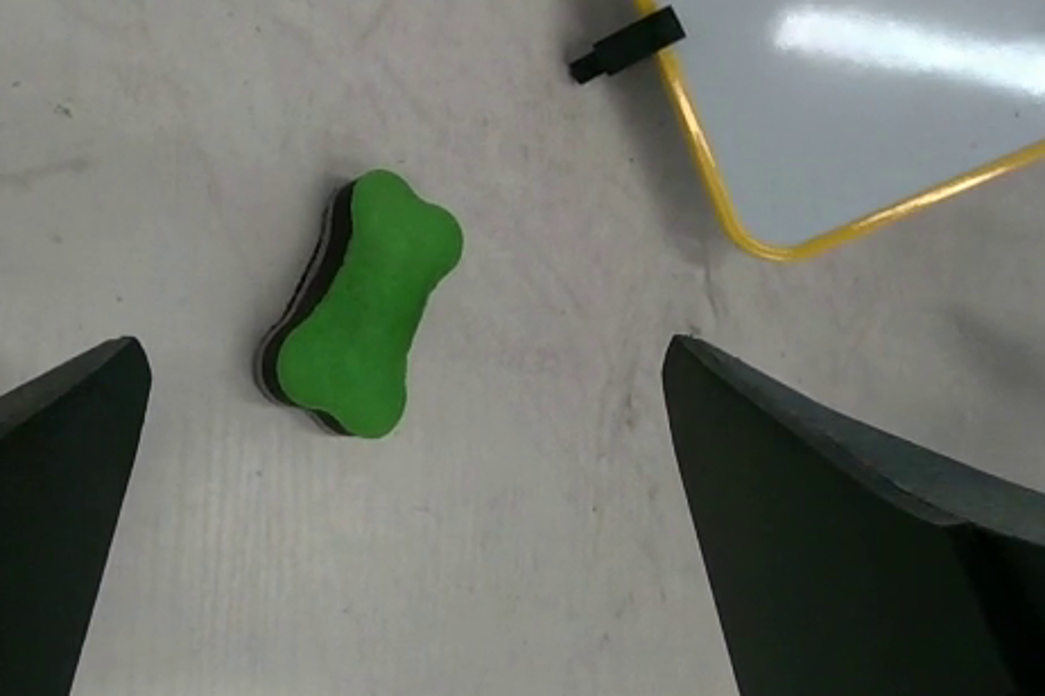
(1) Would a line sliding down from the top of the photo reach the green eraser before the black clip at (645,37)?
[A] yes [B] no
Solution: B
(2) From the camera's view, the space between the green eraser and the black clip lies on which side of the green eraser, right or left?
[A] left [B] right
Solution: B
(3) Measuring sideways from the green eraser, which edge of the frame, left or right, could a ruler reach in the shortest distance?
[A] left [B] right
Solution: A
(4) If your eyes travel up the frame, which of the black clip or the green eraser is the final one they meet?
[A] the green eraser [B] the black clip
Solution: B
